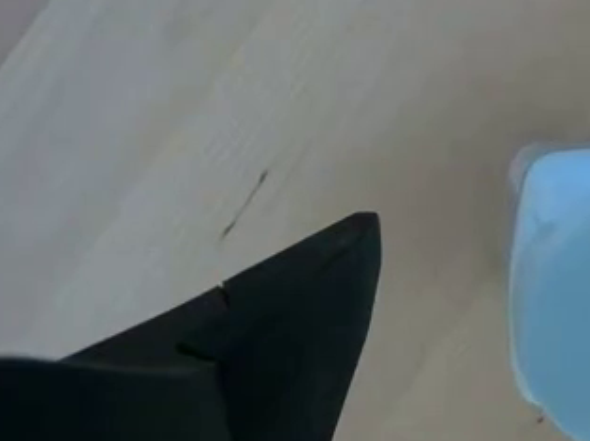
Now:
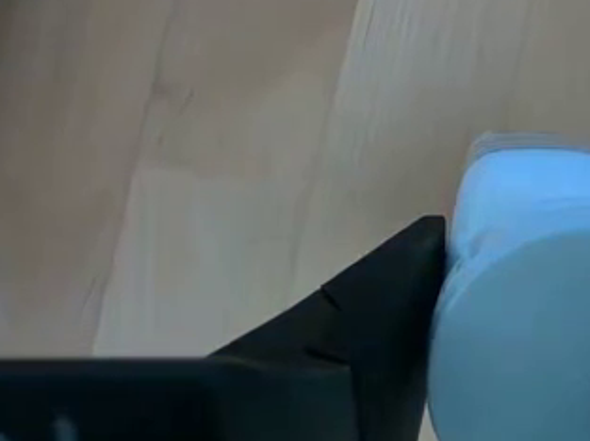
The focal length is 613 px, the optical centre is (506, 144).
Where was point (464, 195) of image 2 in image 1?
moved
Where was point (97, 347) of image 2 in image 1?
out of view
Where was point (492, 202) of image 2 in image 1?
moved
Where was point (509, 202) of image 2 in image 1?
moved
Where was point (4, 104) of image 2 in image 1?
out of view
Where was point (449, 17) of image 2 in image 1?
out of view
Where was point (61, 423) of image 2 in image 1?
on the gripper
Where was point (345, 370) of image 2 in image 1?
on the gripper
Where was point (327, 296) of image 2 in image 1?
on the gripper
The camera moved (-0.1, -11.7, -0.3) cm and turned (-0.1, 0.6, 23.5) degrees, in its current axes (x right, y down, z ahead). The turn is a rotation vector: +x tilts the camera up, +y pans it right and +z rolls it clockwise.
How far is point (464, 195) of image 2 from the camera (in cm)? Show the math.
In image 1: it moved, so can't triangulate
Depth ≈ 9.7 cm
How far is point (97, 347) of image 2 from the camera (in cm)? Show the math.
In image 1: out of view, so can't triangulate
Depth ≈ 16.3 cm
